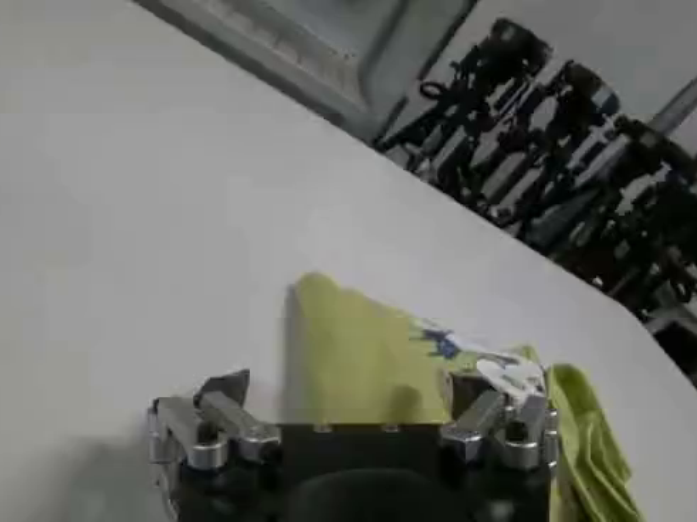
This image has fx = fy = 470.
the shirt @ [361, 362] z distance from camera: 0.28 metres
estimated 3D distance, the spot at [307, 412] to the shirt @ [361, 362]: 0.06 metres
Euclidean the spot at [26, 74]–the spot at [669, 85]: 2.03 metres
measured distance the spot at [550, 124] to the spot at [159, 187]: 1.28 metres
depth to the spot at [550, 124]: 1.33 metres
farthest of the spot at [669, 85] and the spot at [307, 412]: the spot at [669, 85]
